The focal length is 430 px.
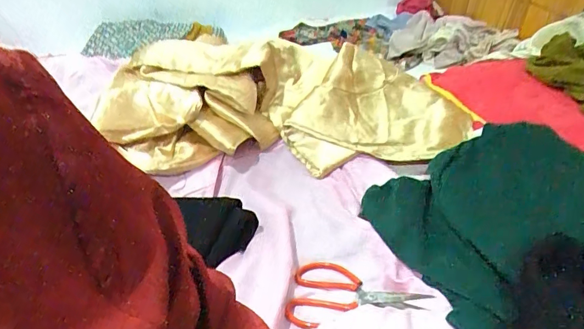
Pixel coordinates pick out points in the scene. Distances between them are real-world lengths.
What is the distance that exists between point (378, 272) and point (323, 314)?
11.1 centimetres

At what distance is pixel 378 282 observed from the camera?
0.623 meters

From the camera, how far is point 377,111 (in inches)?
34.12

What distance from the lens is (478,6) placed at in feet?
4.667

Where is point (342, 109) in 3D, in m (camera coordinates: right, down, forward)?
(0.099, -0.109, 0.857)

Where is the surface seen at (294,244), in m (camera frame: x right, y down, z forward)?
(0.004, 0.131, 0.701)

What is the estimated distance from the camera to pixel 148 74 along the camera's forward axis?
83.0 centimetres

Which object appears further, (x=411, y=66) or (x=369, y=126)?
(x=411, y=66)

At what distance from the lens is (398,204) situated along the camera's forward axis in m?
0.732

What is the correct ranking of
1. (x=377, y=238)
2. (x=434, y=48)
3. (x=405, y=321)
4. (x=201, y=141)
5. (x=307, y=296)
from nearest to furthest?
(x=405, y=321) → (x=307, y=296) → (x=377, y=238) → (x=201, y=141) → (x=434, y=48)

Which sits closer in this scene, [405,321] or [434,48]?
[405,321]

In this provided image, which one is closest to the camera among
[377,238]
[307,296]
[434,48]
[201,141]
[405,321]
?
[405,321]

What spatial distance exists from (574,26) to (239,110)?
68.3cm

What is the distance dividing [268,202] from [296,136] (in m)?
0.167

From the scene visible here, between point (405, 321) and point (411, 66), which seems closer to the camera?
point (405, 321)

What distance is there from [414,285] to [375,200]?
0.185 meters

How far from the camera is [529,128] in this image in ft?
2.085

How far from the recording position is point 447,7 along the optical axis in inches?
52.81

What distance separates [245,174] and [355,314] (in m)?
0.359

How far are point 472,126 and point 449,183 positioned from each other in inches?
7.75

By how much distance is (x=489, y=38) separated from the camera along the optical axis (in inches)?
44.01

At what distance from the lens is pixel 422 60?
48.57 inches

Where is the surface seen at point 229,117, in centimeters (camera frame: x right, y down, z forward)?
(-12.2, -9.0, 82.6)
